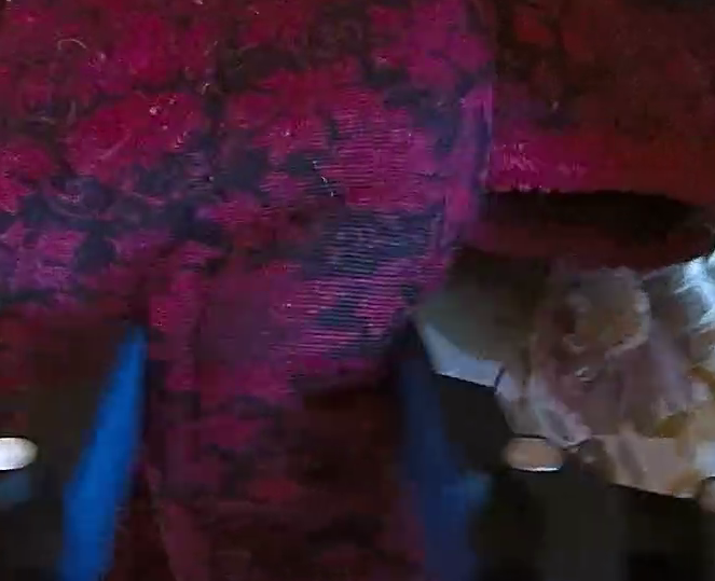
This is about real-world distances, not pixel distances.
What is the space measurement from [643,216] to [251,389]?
98 millimetres

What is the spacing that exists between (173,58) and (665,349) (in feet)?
0.465

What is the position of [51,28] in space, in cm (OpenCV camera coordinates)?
(-7.7, -6.5, 14.6)

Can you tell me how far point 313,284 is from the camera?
10.9cm

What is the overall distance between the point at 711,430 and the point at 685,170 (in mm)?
70

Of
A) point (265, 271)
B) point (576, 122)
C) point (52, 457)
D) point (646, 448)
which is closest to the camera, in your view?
point (52, 457)

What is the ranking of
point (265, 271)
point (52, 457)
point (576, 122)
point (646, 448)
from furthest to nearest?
point (646, 448) > point (576, 122) > point (265, 271) > point (52, 457)

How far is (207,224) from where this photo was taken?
111mm

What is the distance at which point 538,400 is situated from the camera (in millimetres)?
156

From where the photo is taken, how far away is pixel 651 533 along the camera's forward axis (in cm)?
7.4

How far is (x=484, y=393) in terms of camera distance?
3.73 inches

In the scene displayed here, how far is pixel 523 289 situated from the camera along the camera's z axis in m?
0.171

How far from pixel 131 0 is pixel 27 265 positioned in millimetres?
70

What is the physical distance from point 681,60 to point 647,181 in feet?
0.179

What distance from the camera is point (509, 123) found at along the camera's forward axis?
0.412 ft

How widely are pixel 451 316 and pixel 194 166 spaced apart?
0.082 m

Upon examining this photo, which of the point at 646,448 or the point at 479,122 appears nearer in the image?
the point at 479,122

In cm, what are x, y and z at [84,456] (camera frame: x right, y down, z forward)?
(-3.3, 2.2, 7.6)

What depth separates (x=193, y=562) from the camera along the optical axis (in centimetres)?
10.9

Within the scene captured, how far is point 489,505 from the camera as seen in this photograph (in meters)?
0.078

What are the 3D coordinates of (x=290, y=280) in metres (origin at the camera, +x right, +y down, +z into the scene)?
(-0.011, -0.002, 0.109)

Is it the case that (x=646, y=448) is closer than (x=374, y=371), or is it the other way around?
(x=374, y=371)

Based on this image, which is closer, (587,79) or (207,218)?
(207,218)
